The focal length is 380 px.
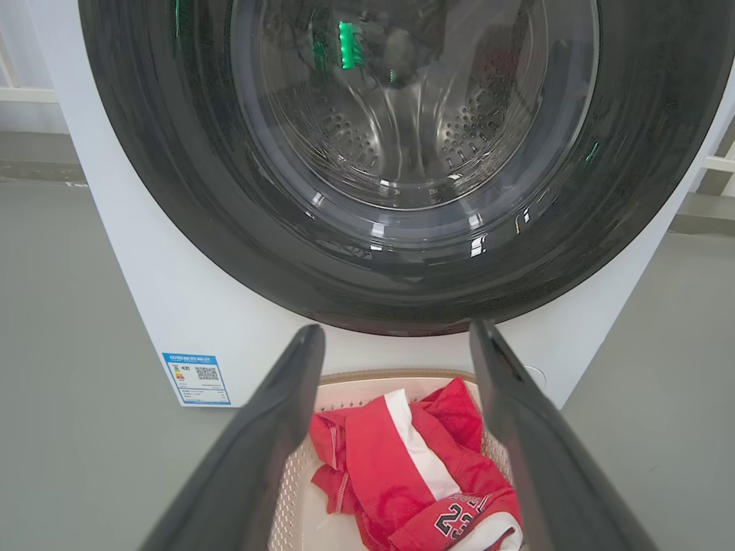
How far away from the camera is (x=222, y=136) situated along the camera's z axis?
1.041ft

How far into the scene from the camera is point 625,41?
0.247 meters

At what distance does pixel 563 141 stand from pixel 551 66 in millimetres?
65

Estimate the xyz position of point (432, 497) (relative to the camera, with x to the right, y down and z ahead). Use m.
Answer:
(0.068, 0.233, 0.392)

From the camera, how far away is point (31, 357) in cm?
64.7

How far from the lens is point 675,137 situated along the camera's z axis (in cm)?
27.2

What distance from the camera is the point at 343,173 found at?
36.3 cm

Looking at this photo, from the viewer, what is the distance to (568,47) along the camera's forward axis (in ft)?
0.895

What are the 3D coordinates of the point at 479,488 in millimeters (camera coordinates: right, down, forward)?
(119, 226, 389)

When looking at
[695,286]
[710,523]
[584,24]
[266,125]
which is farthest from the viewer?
[695,286]

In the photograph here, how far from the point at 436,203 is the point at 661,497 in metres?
0.508

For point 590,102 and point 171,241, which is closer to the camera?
point 590,102

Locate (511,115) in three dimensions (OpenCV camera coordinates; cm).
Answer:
(12.8, -14.4, 31.9)

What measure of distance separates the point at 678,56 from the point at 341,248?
0.318m

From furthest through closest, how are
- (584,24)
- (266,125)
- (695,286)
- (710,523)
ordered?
(695,286) → (710,523) → (266,125) → (584,24)

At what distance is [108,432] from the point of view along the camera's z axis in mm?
549

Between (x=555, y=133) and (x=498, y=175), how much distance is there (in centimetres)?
6.4

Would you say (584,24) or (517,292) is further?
(517,292)

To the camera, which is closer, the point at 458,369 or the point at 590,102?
the point at 590,102

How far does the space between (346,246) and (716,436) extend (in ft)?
2.183

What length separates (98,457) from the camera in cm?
52.0

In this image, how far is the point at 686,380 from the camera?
0.625m

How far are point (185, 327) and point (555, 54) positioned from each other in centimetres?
46.9
